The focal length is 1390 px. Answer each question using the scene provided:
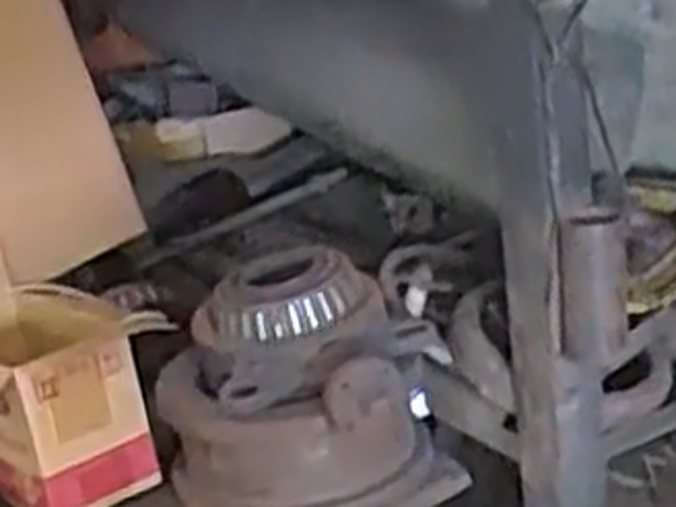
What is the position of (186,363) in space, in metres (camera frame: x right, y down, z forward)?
(-0.133, 0.097, 1.224)

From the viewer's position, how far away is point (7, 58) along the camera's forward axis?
4.688ft

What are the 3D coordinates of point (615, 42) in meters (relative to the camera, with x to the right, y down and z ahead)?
(0.300, -0.228, 1.497)

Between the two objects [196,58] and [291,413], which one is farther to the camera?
[196,58]

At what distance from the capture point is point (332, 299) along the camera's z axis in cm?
115.5

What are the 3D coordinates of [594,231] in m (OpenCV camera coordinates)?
(0.192, -0.016, 1.030)

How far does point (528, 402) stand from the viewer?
1.128 meters

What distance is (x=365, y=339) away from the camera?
113.4cm

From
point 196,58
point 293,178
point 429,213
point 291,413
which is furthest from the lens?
point 196,58

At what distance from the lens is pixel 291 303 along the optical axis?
1144 mm

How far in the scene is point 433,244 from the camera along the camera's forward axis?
149.6 centimetres

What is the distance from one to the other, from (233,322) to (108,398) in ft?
0.404

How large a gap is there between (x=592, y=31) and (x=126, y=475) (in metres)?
0.696

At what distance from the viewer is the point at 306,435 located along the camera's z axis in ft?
3.593

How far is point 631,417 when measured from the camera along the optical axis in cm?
118.0

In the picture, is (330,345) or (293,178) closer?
(330,345)

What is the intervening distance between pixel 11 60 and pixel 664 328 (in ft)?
2.327

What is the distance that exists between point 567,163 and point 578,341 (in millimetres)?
139

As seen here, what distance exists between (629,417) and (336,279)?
0.279m

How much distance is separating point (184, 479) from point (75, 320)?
0.178m

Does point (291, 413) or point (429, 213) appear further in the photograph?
point (429, 213)

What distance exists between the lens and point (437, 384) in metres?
1.200

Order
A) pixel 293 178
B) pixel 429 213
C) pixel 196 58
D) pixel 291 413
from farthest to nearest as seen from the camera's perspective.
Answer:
pixel 196 58 → pixel 293 178 → pixel 429 213 → pixel 291 413
